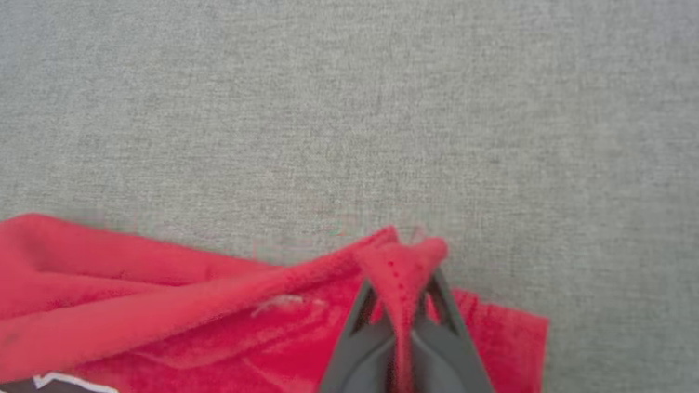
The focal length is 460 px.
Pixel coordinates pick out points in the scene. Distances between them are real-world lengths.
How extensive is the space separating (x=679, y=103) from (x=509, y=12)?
7.4cm

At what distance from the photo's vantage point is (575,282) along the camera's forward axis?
139 mm

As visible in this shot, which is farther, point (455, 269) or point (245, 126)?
point (245, 126)

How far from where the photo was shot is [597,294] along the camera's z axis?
13.6 centimetres

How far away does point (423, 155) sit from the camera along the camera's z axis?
0.170 meters

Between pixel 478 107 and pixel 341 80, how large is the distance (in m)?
0.058

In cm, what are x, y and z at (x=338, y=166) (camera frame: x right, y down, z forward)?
(-0.4, -1.1, 17.8)

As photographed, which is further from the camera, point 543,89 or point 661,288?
point 543,89

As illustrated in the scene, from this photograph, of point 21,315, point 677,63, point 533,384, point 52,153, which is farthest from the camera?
point 52,153

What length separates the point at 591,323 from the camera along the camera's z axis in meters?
0.134

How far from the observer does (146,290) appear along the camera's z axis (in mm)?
173

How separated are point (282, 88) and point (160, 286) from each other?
93 mm

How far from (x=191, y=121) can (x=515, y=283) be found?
0.492 feet

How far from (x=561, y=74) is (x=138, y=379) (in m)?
0.195

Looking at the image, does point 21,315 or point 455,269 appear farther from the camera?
point 21,315

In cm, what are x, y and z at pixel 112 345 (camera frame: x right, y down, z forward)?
(-8.5, 5.4, 16.8)

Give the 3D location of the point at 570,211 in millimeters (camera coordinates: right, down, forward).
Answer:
(75, 5, 148)

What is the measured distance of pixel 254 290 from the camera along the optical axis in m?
0.157

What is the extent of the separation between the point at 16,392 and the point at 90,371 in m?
0.037

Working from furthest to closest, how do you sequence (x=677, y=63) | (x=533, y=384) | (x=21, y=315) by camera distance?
(x=21, y=315) → (x=677, y=63) → (x=533, y=384)

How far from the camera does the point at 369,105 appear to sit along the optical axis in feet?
0.607

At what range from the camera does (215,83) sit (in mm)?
213

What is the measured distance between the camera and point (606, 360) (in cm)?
12.9
